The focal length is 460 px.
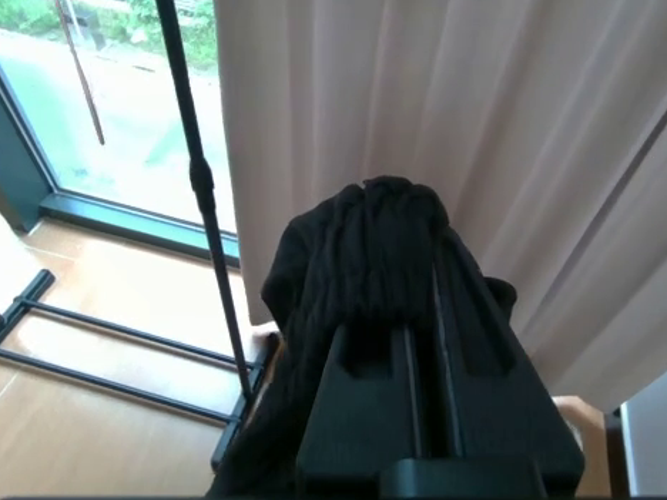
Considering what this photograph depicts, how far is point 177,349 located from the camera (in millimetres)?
1342

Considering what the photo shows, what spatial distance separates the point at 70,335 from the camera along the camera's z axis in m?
1.371

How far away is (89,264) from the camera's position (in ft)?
5.008

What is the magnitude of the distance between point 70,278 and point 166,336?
0.393 m

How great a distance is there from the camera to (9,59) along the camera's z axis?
1.386m

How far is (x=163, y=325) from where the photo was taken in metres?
1.391

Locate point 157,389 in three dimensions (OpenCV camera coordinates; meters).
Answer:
(-0.469, 0.375, 1.274)

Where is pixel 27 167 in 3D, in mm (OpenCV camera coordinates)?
(-977, -266, 1559)

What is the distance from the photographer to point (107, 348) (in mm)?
1347

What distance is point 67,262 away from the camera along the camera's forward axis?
1.531 m

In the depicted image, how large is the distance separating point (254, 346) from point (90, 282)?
0.575 meters

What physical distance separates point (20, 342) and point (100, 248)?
36.0 cm

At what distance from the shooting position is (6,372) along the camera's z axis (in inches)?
50.95

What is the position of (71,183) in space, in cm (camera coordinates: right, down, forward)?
(-90.9, -23.4, 168.5)

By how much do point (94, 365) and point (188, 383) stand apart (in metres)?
0.268

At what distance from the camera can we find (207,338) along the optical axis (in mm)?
1362

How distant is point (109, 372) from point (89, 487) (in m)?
0.290

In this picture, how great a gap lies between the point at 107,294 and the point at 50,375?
0.889 feet
